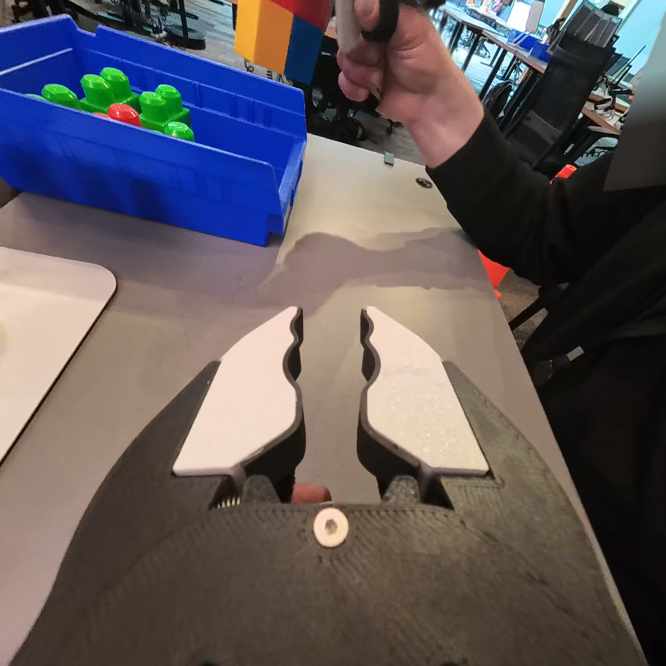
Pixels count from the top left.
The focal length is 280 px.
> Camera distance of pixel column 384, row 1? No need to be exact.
~22 cm
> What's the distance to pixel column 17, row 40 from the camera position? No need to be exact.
~28 cm
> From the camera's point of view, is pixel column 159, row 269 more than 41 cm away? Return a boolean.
false
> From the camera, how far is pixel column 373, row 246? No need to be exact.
~38 cm
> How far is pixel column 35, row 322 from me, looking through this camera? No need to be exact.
~22 cm
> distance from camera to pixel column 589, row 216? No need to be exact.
~33 cm
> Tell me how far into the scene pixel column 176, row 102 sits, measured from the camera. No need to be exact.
~33 cm
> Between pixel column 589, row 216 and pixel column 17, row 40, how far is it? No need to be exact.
~64 cm
